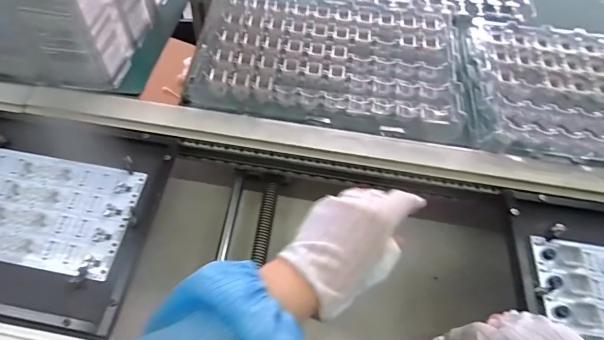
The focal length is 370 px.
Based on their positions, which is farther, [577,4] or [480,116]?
[577,4]

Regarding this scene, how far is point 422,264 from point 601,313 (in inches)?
7.79

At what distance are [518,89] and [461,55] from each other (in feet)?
0.27

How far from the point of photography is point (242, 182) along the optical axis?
0.52 metres

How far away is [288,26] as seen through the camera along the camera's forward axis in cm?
52.5

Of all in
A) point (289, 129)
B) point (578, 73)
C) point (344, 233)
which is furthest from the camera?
point (578, 73)

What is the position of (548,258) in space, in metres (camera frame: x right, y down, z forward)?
(0.257, 0.095, 0.428)

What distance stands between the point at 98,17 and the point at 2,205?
24.4 centimetres

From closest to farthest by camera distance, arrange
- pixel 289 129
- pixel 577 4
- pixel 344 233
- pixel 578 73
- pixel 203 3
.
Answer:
pixel 344 233 → pixel 289 129 → pixel 578 73 → pixel 203 3 → pixel 577 4

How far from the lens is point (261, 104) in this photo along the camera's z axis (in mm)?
480

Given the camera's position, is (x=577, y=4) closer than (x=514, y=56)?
No

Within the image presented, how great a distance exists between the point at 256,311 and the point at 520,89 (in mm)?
441

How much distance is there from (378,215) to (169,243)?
0.32 m

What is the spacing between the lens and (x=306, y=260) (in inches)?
11.42

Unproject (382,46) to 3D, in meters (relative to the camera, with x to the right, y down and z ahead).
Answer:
(0.106, -0.167, 0.533)

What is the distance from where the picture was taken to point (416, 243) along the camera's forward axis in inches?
22.28

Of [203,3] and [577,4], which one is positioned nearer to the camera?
[203,3]

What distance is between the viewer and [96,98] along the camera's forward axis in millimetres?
466

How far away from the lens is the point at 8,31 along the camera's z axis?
41.5cm

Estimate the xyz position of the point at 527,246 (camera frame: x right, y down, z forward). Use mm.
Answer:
(239, 83, 433)

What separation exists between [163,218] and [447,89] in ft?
1.35

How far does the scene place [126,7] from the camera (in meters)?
0.50

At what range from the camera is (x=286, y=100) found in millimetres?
482
